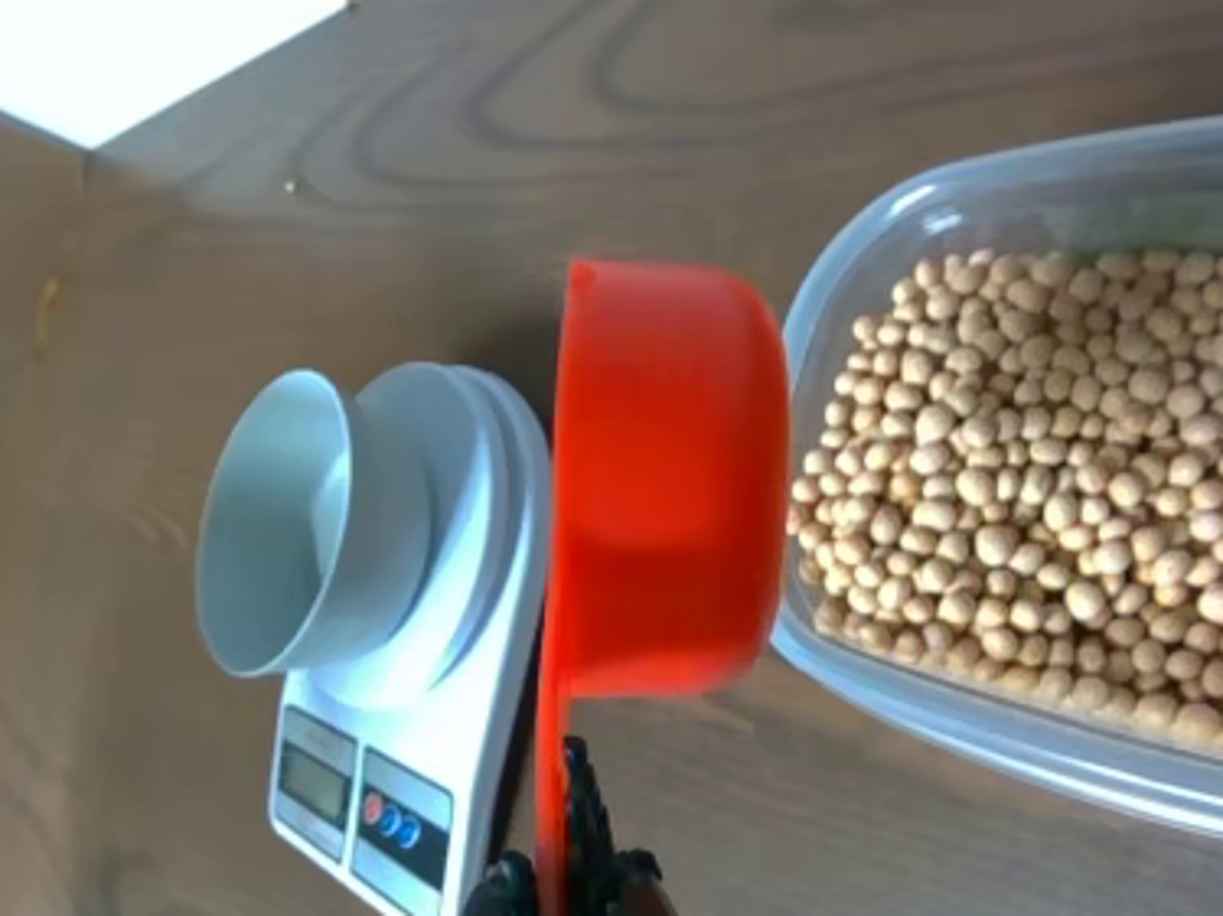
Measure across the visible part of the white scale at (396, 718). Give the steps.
Actual size: about 21.8 cm
Edge pixels: (356, 894), (477, 373)
Size in pixels = sqrt((477 - 356)^2 + (894 - 373)^2) = 535 px
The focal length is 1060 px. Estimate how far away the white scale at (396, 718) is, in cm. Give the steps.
Depth = focal length * actual size / size in pixels = 1060 * 21.8 / 535 = 43.2 cm
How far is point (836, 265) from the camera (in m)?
0.24
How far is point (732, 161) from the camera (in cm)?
37.4
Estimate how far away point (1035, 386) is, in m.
0.22
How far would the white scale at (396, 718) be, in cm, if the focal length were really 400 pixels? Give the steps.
Depth = focal length * actual size / size in pixels = 400 * 21.8 / 535 = 16.3 cm
